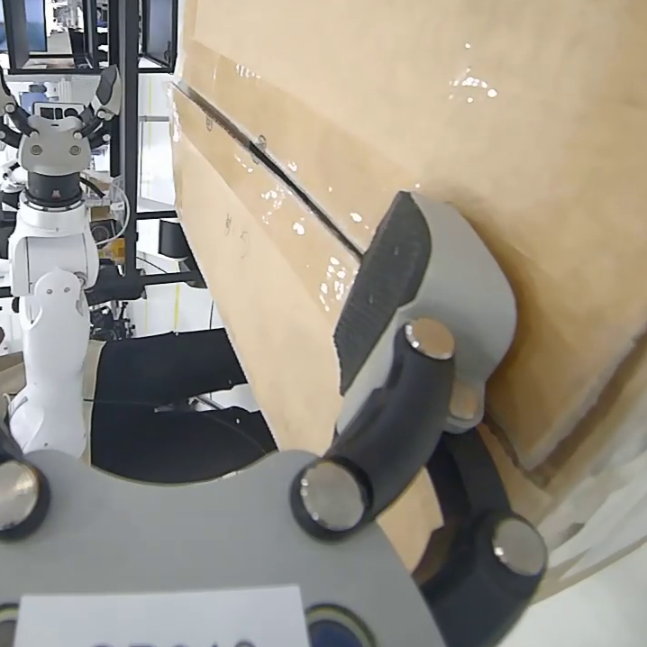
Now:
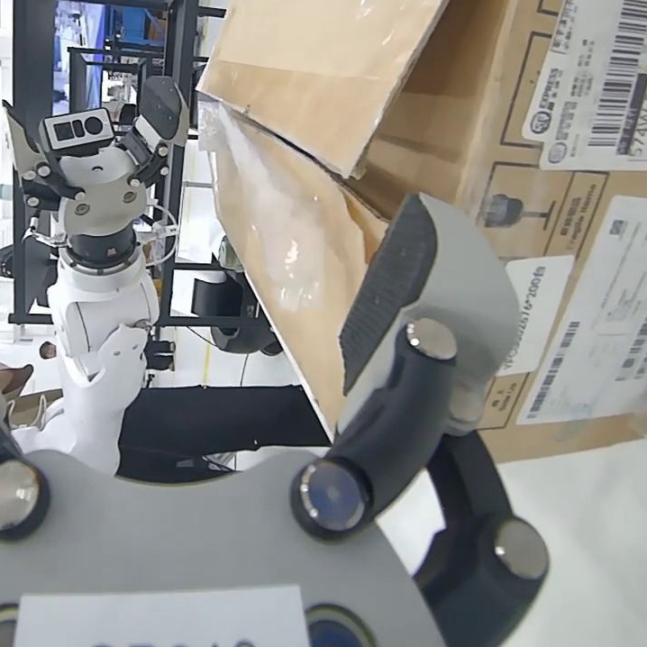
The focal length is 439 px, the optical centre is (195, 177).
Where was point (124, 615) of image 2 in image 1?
on the gripper
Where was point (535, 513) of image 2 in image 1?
hidden
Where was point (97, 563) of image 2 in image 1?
on the gripper
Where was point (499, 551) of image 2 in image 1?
on the gripper
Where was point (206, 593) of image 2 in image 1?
on the gripper
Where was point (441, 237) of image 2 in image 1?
moved
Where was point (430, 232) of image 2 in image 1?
on the gripper
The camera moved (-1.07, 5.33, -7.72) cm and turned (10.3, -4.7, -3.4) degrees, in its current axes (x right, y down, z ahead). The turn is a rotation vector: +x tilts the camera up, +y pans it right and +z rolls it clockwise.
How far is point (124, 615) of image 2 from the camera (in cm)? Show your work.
In image 1: it moves with the camera, so can't triangulate
Depth ≈ 4.8 cm
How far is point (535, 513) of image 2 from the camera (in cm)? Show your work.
In image 1: hidden, so can't triangulate
Depth ≈ 26.5 cm
